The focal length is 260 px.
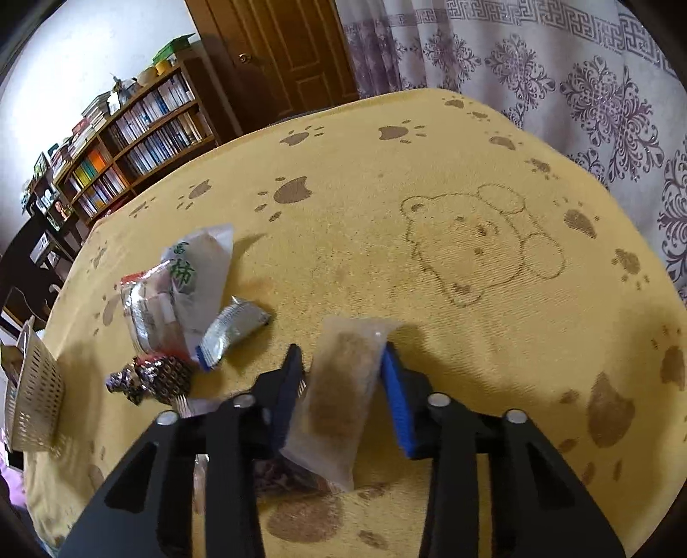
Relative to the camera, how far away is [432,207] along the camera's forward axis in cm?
18.0

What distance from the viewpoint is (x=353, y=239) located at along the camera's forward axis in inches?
7.02

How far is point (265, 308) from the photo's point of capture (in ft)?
0.53

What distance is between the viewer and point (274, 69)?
1.13 m

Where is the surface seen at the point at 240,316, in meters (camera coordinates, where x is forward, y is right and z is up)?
(0.147, -0.059, -0.019)

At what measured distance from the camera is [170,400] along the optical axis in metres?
0.13

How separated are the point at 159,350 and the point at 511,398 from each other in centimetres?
20.2

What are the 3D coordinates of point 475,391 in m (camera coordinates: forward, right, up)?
(0.104, 0.063, -0.050)

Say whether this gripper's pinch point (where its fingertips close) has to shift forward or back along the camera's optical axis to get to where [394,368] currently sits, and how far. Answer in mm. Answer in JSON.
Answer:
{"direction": "back", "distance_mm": 33}

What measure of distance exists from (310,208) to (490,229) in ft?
0.46

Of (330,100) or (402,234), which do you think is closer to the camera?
(402,234)

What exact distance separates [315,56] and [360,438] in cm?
168.9

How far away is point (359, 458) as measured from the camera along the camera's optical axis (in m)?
0.10

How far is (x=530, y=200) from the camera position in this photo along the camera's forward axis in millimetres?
162

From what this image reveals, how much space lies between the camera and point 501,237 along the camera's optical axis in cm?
15.0

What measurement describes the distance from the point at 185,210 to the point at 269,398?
29.8 centimetres

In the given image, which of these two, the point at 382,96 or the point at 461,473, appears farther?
the point at 382,96

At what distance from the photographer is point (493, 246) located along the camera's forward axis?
0.15 meters

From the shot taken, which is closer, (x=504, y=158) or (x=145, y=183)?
(x=504, y=158)

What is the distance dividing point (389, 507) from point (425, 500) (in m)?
0.02

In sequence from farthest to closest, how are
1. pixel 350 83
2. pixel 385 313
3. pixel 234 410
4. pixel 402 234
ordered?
pixel 350 83, pixel 402 234, pixel 385 313, pixel 234 410

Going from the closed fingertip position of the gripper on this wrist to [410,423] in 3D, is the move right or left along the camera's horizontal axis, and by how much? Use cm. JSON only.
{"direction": "right", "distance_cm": 1.9}

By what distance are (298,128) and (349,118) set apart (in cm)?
7.9

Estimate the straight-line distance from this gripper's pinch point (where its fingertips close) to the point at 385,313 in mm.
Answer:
32

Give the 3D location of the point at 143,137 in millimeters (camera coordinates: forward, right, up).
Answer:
(1116, -1246, 916)

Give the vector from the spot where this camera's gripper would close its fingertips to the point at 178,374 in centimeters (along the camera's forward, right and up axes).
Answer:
(0.5, -10.2, -2.0)

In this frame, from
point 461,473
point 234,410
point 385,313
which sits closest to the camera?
point 461,473
